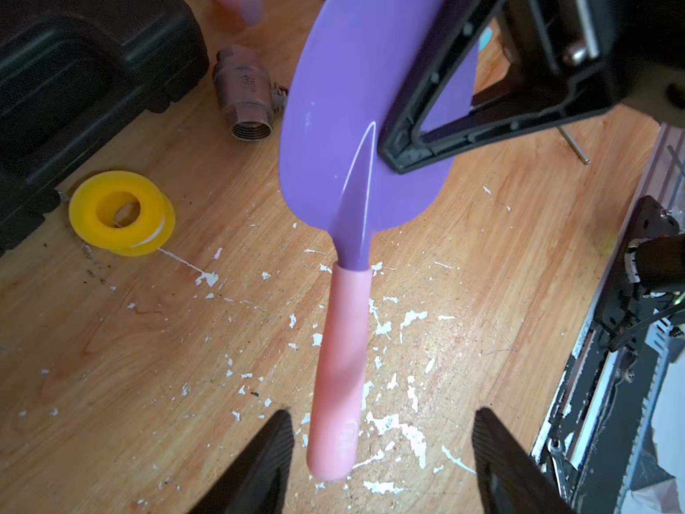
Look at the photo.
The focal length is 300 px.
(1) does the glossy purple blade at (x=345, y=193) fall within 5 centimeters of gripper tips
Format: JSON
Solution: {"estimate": false}
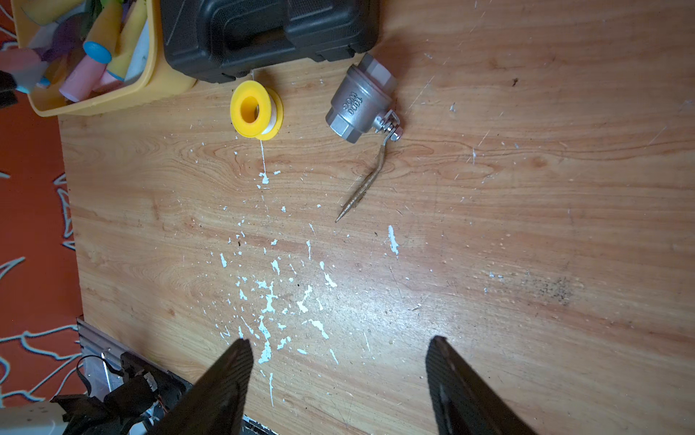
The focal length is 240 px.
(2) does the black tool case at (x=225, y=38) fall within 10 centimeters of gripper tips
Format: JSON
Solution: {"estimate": false}
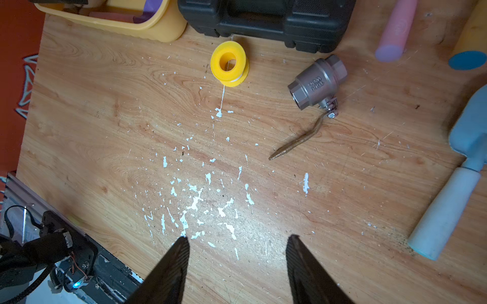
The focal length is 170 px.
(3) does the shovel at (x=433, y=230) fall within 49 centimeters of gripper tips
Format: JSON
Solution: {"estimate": true}
